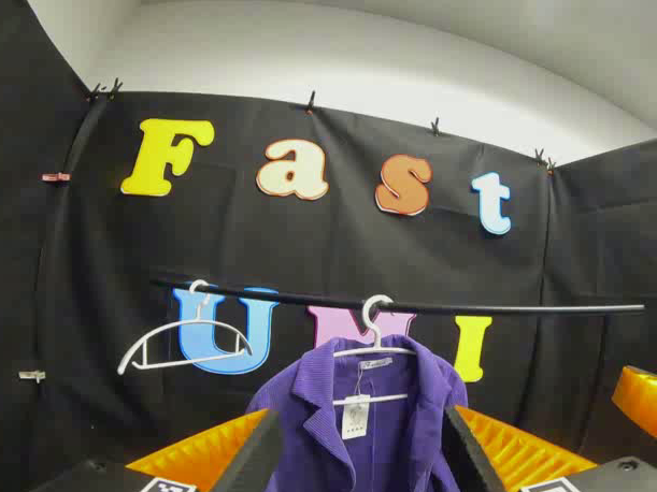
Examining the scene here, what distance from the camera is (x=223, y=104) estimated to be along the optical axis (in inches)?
44.91

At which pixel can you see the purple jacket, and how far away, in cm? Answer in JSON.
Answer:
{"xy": [366, 463], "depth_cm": 50.3}

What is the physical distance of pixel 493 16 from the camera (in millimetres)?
1437

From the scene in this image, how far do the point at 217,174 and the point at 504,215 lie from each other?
3.424ft

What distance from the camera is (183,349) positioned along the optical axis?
3.088 ft

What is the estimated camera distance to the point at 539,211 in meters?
1.180

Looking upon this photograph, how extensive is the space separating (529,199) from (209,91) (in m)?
1.361

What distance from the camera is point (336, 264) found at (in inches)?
42.54

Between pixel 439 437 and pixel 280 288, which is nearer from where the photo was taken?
pixel 439 437

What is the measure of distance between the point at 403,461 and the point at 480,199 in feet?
3.387

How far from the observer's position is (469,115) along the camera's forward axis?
1.599 metres

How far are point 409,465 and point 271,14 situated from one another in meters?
2.316

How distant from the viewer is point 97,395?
2.775 ft

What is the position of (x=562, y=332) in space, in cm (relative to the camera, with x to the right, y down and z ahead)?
(82.9, 35.1, 98.4)

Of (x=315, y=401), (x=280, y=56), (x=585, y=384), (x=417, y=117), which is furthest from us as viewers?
(x=280, y=56)

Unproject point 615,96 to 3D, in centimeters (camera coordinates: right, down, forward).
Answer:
(204.1, -128.8, 161.7)

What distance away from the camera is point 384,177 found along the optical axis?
3.826ft

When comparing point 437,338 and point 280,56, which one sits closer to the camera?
point 437,338
